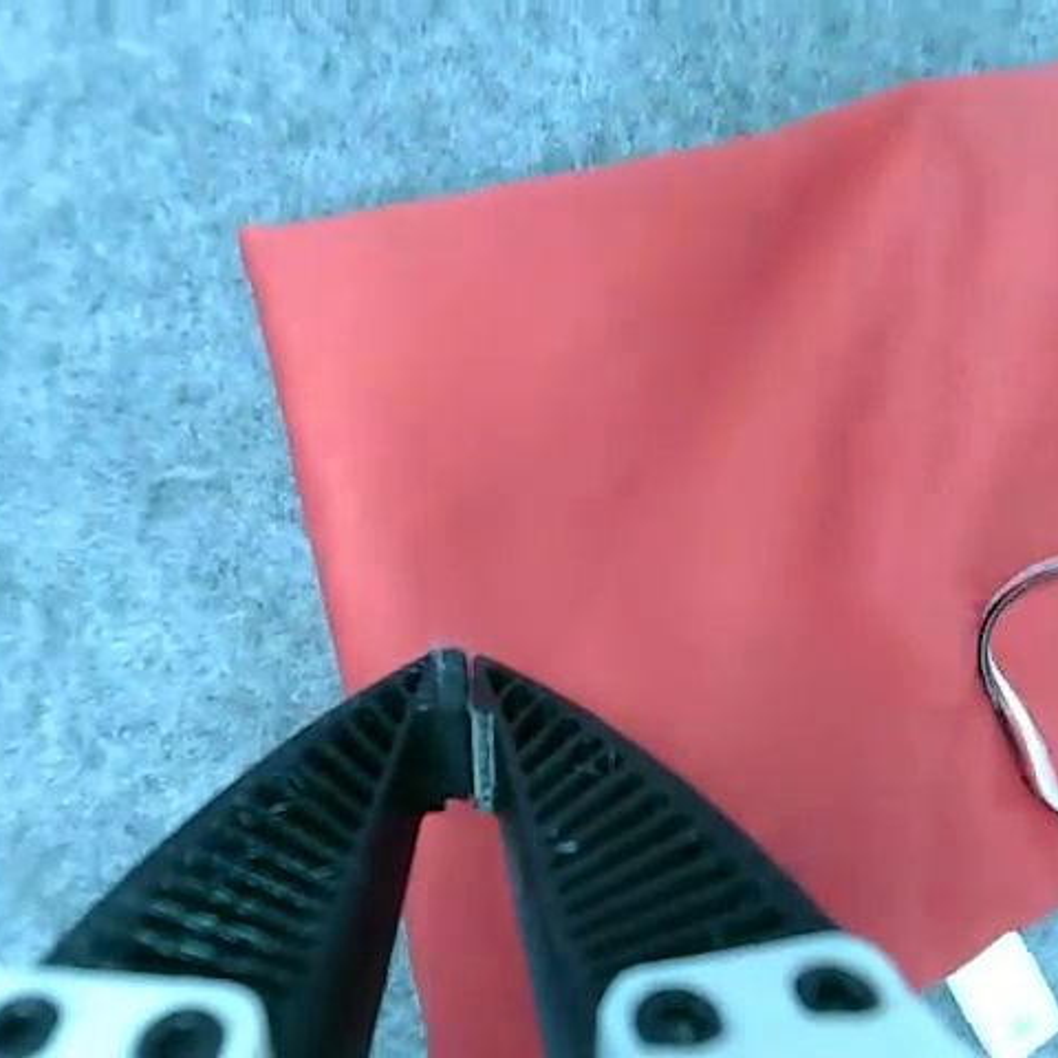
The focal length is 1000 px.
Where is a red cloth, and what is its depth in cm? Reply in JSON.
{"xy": [697, 435], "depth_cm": 16.9}
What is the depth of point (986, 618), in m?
0.18
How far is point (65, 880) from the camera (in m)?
0.16
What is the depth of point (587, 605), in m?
0.16
